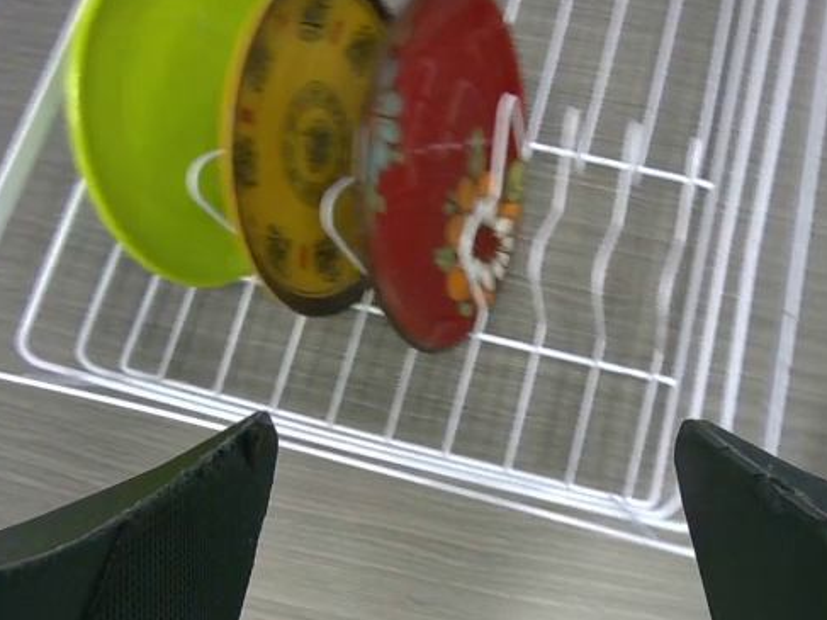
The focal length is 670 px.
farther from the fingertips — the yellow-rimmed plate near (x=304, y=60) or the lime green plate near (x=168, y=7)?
The lime green plate.
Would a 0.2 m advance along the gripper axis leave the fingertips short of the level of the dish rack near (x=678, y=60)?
Yes.
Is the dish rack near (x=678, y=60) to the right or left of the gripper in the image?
Right.
